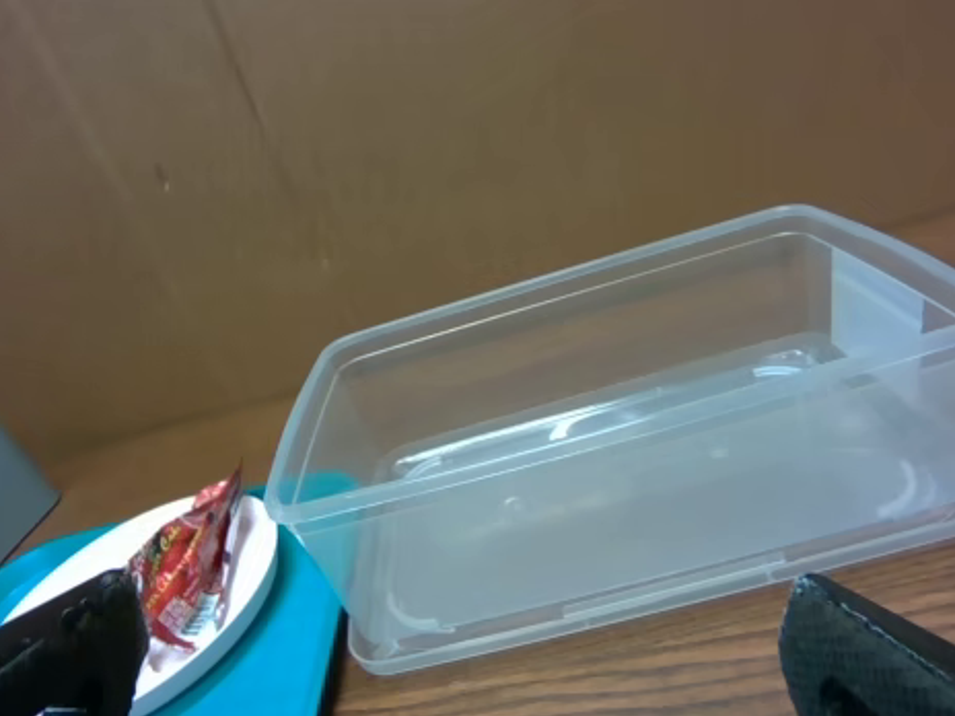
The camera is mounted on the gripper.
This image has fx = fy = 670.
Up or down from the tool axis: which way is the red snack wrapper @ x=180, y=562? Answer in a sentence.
In gripper coordinates, pointing straight at the red snack wrapper @ x=180, y=562 requires the gripper to move down.
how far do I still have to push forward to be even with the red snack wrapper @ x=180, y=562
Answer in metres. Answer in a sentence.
Along the tool axis, the red snack wrapper @ x=180, y=562 sits beyond the tool tip by 0.229 metres.
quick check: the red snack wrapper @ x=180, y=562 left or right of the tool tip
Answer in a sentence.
With the gripper as reference, the red snack wrapper @ x=180, y=562 sits to the left.
